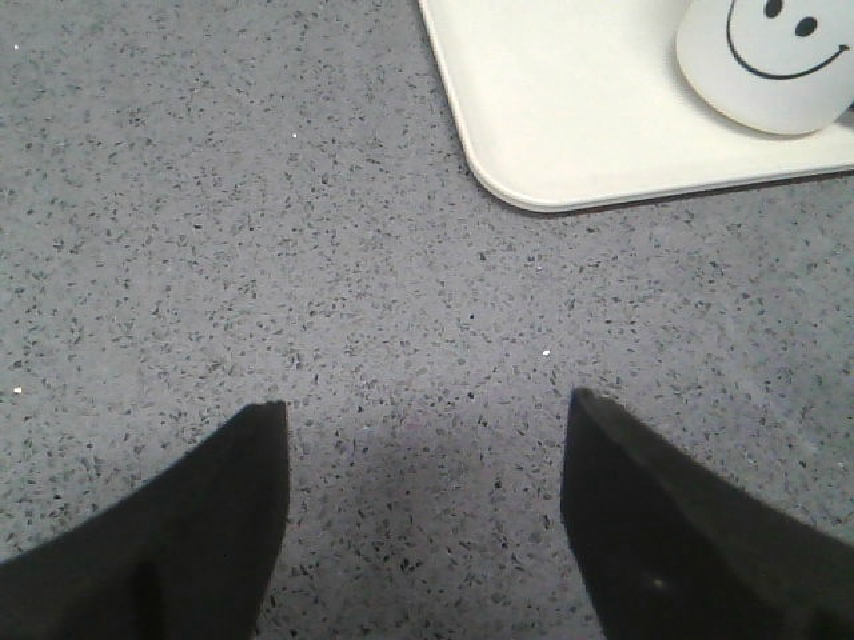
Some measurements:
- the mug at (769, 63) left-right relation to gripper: right
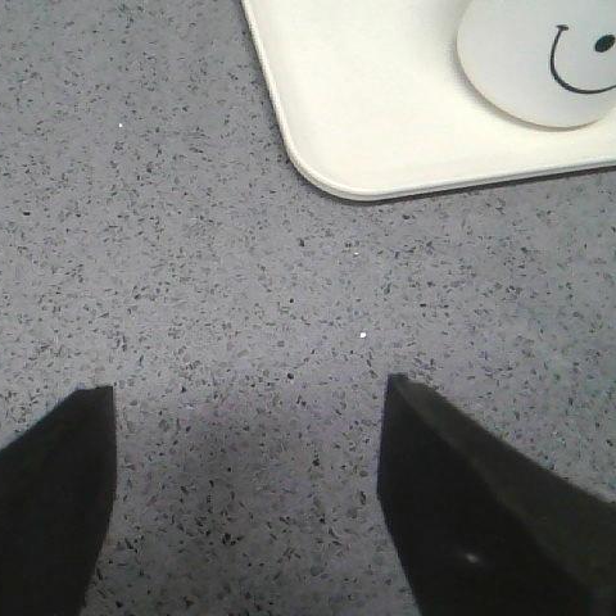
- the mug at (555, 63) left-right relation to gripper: right
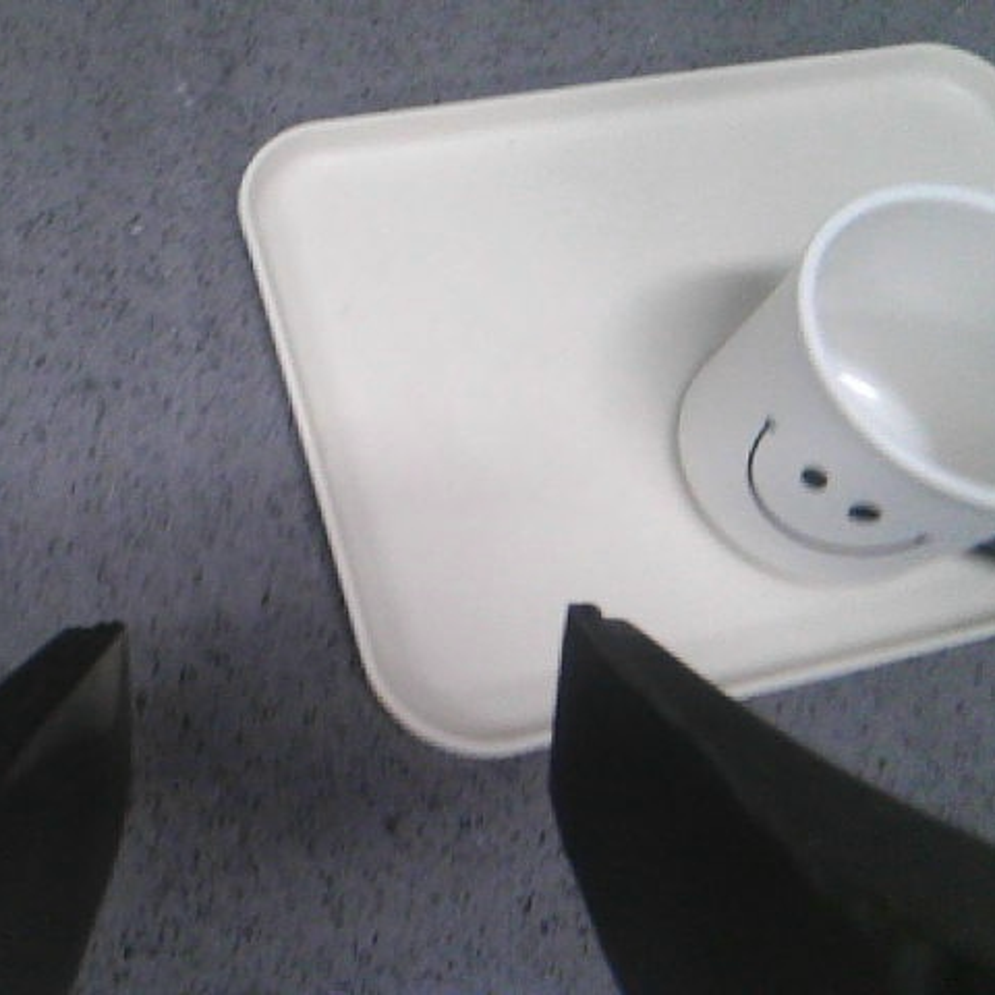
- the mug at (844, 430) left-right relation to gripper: right
